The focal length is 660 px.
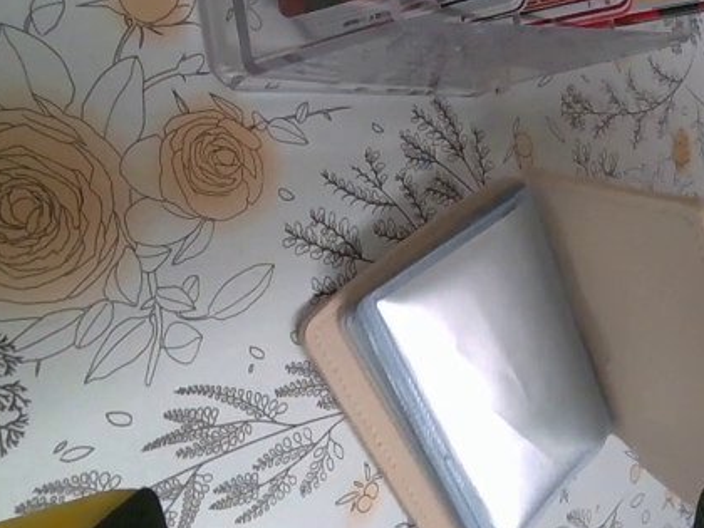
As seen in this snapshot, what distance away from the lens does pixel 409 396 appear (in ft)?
0.579

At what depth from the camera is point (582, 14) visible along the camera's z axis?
0.157 meters

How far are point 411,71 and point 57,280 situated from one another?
10.5cm

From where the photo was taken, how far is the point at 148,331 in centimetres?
14.7

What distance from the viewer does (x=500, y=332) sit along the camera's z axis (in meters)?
0.188

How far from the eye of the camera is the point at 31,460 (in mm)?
132

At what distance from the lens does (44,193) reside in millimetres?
136

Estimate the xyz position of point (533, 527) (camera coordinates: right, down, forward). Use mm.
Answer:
(65, 94, 226)

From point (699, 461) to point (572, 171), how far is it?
4.81 inches

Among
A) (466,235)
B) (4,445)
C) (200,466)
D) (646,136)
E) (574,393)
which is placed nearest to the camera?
(4,445)

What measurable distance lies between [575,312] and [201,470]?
0.400 ft

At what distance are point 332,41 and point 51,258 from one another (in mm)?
80

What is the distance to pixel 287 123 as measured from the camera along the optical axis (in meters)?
0.171

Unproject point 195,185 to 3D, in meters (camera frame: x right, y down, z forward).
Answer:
(-0.036, -0.018, 0.155)

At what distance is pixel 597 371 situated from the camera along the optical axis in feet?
0.684

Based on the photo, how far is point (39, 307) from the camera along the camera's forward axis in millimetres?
134

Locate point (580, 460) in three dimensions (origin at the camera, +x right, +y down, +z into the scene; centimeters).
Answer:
(7.7, 6.6, 21.2)

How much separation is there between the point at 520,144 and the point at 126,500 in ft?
0.607

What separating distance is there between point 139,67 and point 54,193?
0.034m

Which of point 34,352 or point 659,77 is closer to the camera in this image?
point 34,352

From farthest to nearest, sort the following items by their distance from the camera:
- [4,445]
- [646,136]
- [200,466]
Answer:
1. [646,136]
2. [200,466]
3. [4,445]

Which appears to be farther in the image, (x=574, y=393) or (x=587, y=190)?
(x=574, y=393)

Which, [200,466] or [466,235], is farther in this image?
[466,235]
